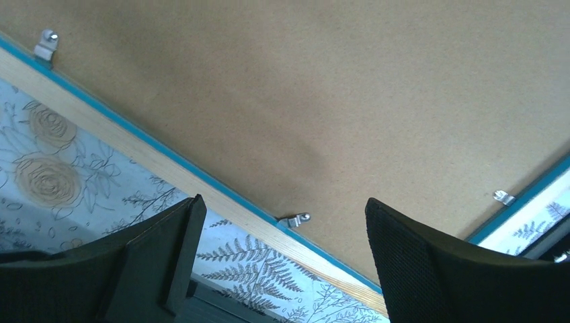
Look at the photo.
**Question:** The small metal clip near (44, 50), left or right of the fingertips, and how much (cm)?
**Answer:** Left: 12.3 centimetres

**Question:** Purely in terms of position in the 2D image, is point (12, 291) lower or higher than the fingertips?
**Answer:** Lower

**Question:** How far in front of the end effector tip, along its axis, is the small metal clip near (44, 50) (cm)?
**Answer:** 5.8 centimetres

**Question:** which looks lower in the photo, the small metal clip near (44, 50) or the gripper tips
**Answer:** The gripper tips

